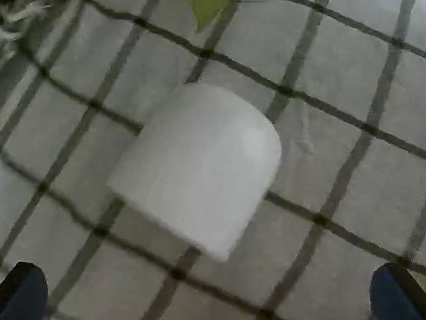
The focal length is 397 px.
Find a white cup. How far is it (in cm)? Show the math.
Pixel: (197, 164)
Edges: (162, 228), (241, 97)
Size in the image = √((241 − 162)² + (228 − 97)²) = 153 px
Actual size ≈ 6.7 cm
Distance from the camera = focal length × actual size ÷ size in the image = 397 × 6.7 ÷ 153 = 17.4 cm
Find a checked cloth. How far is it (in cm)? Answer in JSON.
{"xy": [406, 77], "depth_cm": 21.8}
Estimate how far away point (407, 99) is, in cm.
21.5
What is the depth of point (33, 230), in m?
0.237
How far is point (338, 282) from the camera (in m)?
0.201
